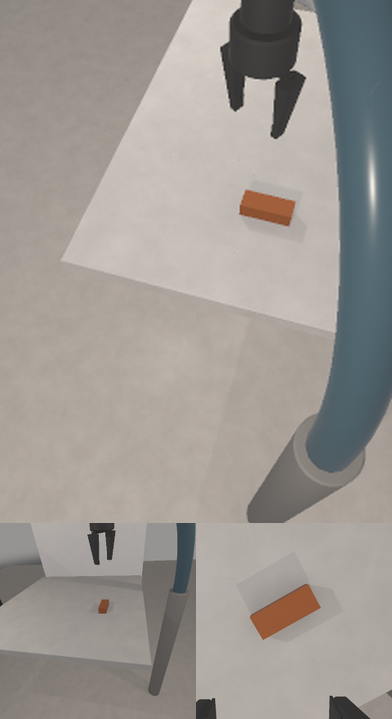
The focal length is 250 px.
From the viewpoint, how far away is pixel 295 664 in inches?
14.11

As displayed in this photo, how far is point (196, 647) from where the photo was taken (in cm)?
34.0

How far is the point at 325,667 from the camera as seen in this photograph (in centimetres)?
36.4

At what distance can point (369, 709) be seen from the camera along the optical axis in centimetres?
136.9

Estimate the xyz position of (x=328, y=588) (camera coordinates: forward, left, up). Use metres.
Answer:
(0.345, -0.046, 0.044)

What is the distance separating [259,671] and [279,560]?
156 millimetres

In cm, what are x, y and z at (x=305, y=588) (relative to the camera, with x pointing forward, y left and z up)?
(31.5, -1.4, 4.0)

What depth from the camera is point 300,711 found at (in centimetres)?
37.2

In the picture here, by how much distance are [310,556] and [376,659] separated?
17.2 cm

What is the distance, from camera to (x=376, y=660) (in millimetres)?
369

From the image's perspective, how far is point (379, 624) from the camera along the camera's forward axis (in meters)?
0.360

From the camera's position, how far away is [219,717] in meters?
0.361

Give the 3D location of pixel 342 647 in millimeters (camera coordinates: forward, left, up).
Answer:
(361, -67, -37)

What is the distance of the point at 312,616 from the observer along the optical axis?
34.9 centimetres

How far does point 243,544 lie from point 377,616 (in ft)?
0.672
